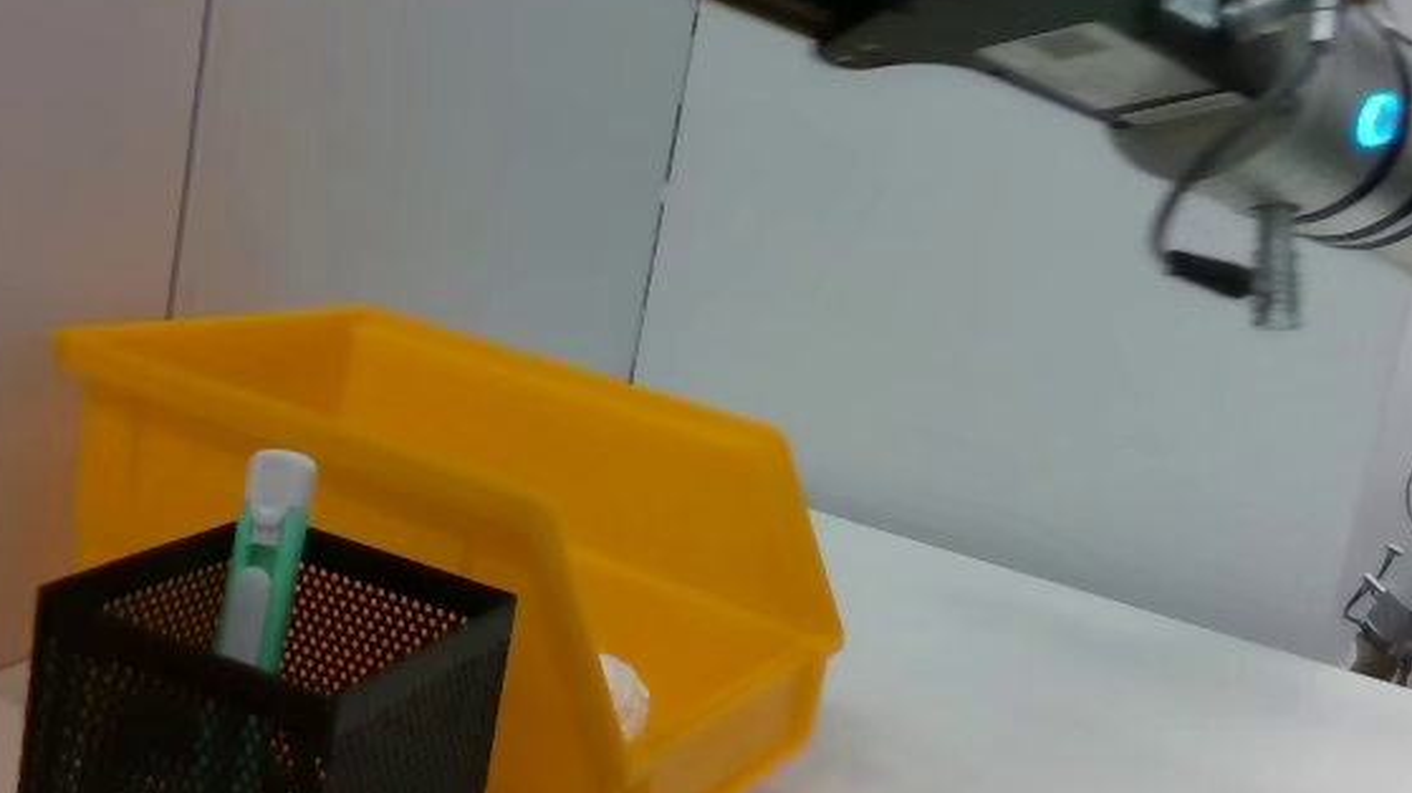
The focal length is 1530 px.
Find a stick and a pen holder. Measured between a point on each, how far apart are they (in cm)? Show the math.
Stick: at (266, 556), depth ~ 35.0 cm
Pen holder: at (261, 746), depth ~ 28.6 cm
Offset across the image ~ 2.9 cm
Depth offset = 35.0 - 28.6 = 6.4 cm
Total distance = sqrt(offset across the image**2 + depth offset**2) = sqrt(2.9**2 + 6.4**2) = 7.0 cm
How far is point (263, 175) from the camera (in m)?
0.56
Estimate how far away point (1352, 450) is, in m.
0.79
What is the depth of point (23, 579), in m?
0.50
